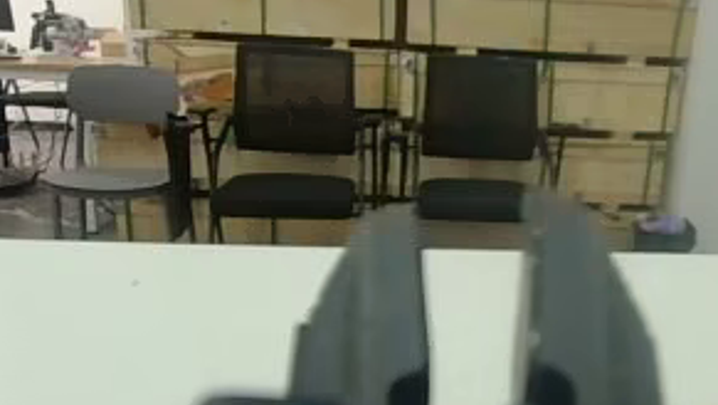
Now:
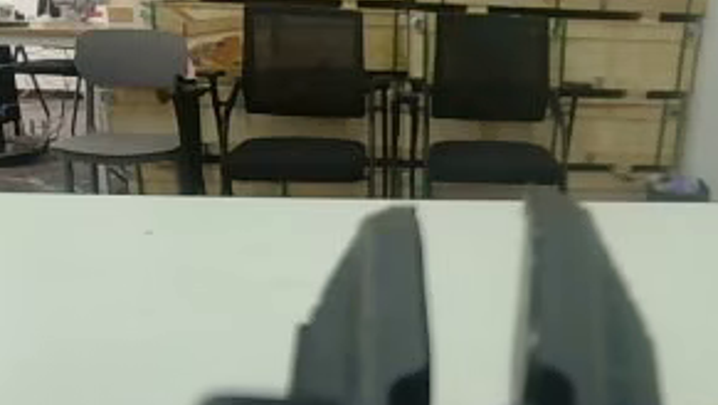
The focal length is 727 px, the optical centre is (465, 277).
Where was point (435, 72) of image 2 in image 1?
[425, 112]
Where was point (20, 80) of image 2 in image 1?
[11, 112]
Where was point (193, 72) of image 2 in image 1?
[184, 109]
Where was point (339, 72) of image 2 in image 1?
[330, 110]
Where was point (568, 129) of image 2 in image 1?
[556, 168]
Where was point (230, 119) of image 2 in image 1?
[220, 155]
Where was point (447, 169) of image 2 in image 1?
[436, 206]
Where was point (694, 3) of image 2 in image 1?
[679, 48]
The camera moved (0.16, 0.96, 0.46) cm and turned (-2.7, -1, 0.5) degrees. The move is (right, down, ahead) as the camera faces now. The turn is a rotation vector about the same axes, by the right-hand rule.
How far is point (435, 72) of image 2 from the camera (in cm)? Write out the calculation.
Match in image 1: (425, 112)
Lens distortion: small
Without the rotation = (425, 112) rotated by (2.7, 1, -0.5) degrees = (436, 76)
Parallax in y = 76 - 72 = 4 px, too small to triangulate
Estimated depth: about 261.4 cm
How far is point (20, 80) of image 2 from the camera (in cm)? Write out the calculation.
Match in image 1: (11, 112)
Lens distortion: small
Without the rotation = (11, 112) rotated by (2.7, 1, -0.5) degrees = (22, 81)
Parallax in x = 22 - 20 = 2 px, too small to triangulate
Estimated depth: about 396.0 cm
